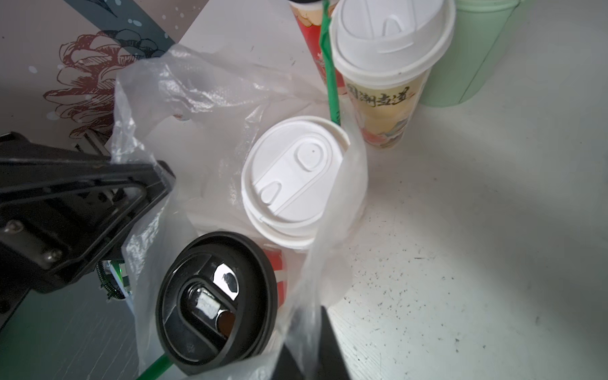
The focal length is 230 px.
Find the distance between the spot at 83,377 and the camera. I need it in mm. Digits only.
382

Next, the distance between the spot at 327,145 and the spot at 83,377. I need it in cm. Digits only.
54.3

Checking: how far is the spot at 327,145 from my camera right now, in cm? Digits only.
14.7

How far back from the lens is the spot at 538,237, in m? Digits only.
0.245

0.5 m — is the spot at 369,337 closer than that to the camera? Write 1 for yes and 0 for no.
1

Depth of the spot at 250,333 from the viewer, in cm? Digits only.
14.0

